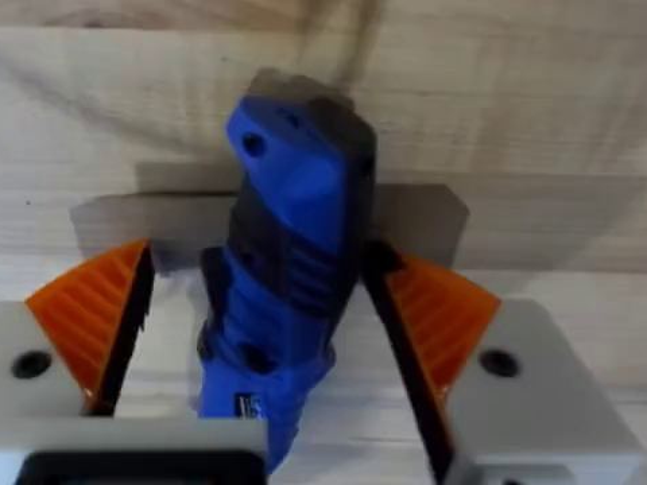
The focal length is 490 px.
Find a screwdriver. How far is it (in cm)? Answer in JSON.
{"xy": [283, 256], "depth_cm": 15.2}
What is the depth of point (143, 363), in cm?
24.9
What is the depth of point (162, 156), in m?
0.173
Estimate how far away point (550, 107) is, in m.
0.156
